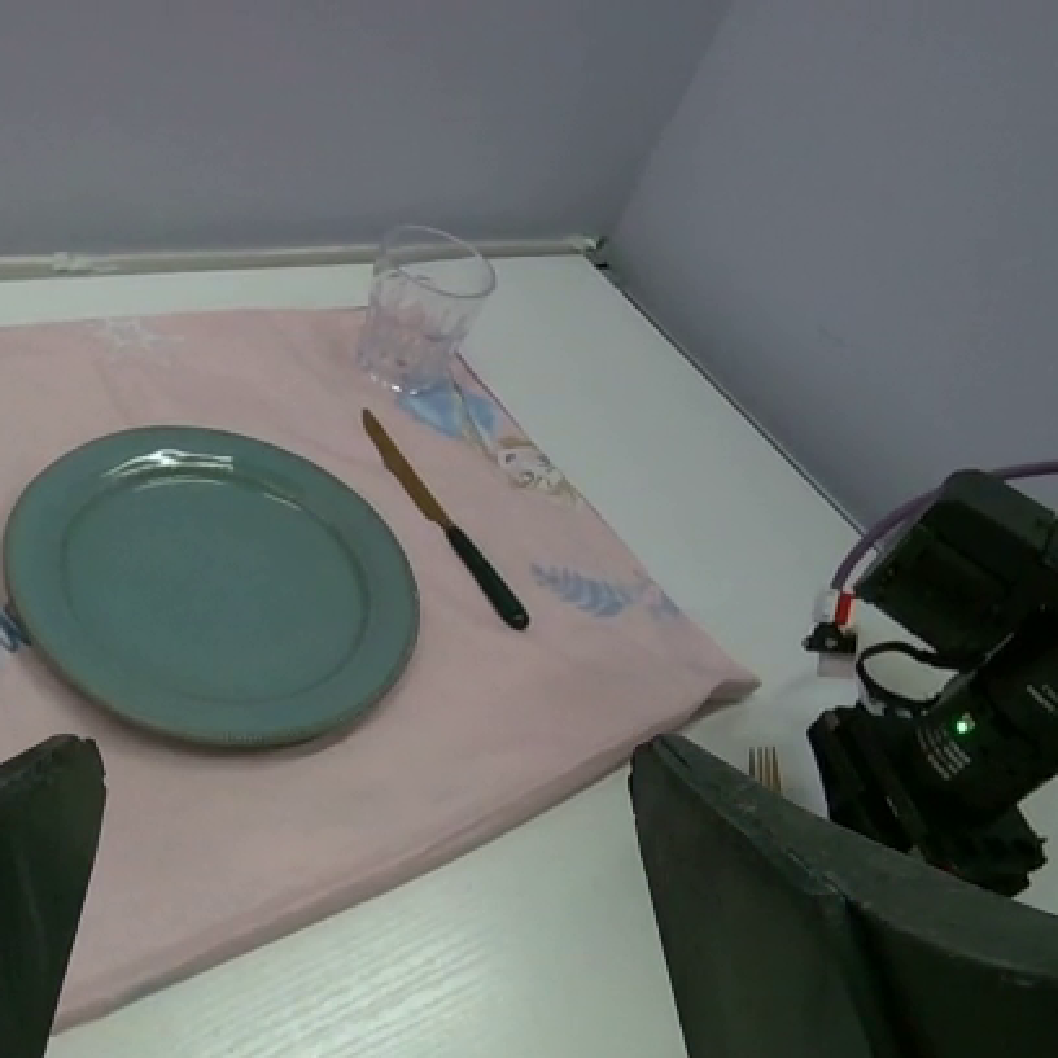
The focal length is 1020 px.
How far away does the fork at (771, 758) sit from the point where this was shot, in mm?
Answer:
614 mm.
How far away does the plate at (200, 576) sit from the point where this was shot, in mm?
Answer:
542 mm.
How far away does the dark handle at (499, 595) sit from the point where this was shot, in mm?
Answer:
613 mm.
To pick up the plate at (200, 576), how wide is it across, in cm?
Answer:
21.6 cm.
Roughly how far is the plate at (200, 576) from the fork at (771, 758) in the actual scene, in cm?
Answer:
35.5 cm.
